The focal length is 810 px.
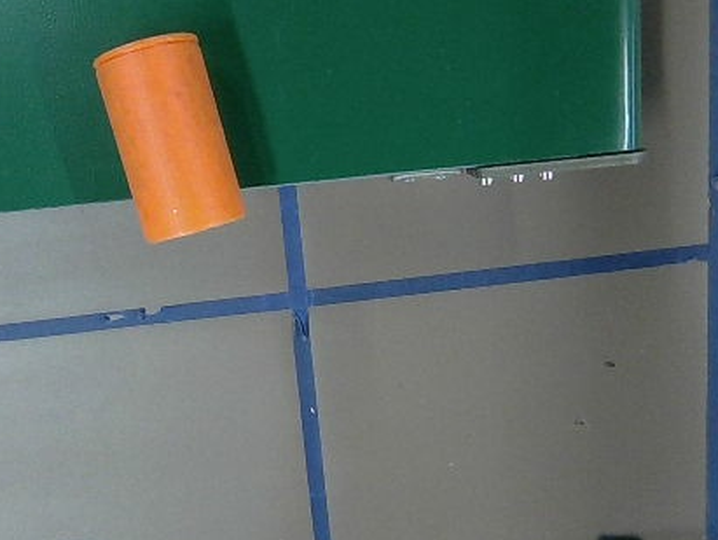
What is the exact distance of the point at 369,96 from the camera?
0.371m

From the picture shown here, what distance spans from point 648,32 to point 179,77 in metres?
0.257

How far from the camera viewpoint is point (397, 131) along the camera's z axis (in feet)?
1.228

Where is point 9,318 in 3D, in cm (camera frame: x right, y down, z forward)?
(-19.9, 2.8, 44.7)

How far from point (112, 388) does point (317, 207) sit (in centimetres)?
15.9

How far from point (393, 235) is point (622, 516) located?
227mm

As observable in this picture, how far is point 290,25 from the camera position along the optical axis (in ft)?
1.188

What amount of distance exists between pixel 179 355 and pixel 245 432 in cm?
6.1

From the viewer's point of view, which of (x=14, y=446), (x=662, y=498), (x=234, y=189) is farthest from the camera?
(x=662, y=498)

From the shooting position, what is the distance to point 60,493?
0.474 meters

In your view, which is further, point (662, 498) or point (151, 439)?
point (662, 498)

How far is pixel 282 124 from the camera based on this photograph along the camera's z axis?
37.0cm

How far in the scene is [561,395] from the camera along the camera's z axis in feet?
1.607

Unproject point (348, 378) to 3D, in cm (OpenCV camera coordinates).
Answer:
(-0.6, 6.3, 47.5)

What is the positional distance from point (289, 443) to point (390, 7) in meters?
0.254

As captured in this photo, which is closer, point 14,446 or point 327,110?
point 327,110

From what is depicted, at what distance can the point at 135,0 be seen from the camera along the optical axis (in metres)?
0.354

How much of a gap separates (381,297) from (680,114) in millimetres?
189

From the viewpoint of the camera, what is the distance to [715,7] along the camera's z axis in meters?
0.446

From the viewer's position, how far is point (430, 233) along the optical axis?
46.0cm

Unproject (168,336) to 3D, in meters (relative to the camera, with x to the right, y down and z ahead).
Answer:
(-0.109, 0.038, 0.459)

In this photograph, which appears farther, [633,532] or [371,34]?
[633,532]

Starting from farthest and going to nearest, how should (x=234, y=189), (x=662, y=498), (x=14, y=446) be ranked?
(x=662, y=498) → (x=14, y=446) → (x=234, y=189)
